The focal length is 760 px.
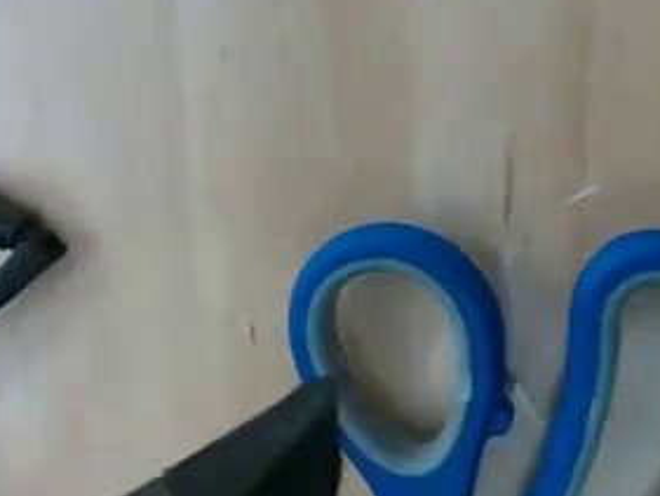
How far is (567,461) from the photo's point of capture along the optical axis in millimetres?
128

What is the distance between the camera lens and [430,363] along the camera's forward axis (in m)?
0.143

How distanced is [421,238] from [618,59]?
0.043 m

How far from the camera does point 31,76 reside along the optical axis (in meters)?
0.159

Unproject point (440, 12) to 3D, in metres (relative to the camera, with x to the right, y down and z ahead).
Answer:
(0.018, -0.039, 0.126)

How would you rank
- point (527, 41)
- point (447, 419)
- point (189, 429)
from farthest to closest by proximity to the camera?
1. point (189, 429)
2. point (447, 419)
3. point (527, 41)

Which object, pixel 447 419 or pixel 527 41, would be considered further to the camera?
pixel 447 419

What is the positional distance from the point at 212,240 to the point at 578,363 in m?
0.074

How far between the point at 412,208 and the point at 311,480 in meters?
0.061

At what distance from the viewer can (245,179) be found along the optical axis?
148 millimetres

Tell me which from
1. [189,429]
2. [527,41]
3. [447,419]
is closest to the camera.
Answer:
[527,41]

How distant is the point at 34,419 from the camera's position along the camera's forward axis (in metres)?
0.185

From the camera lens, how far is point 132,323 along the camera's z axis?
0.167 meters

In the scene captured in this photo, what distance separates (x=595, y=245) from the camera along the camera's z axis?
12.5 cm

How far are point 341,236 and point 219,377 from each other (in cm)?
4.6

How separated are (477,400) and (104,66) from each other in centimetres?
9.3

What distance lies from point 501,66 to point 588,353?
0.164 ft

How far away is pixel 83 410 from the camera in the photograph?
0.586ft

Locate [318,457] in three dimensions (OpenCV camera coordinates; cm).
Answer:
(-0.1, 2.5, 9.1)

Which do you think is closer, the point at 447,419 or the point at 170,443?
the point at 447,419

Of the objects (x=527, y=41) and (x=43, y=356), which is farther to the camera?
(x=43, y=356)

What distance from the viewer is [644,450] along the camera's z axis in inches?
5.13

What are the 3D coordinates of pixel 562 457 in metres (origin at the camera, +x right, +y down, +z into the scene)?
(0.041, 0.037, 0.129)
